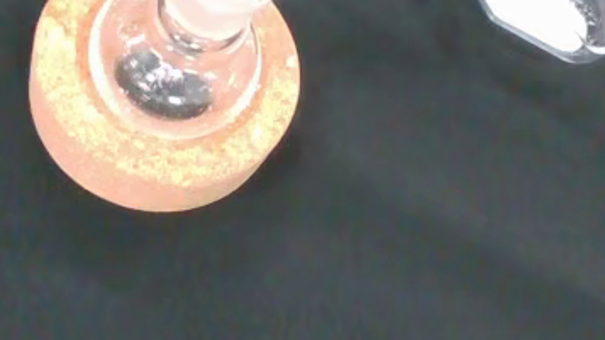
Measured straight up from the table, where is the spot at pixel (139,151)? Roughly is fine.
3 centimetres

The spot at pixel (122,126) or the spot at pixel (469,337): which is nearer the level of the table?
The spot at pixel (469,337)

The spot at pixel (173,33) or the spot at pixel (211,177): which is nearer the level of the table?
The spot at pixel (211,177)

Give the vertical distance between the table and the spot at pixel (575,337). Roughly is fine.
0 centimetres

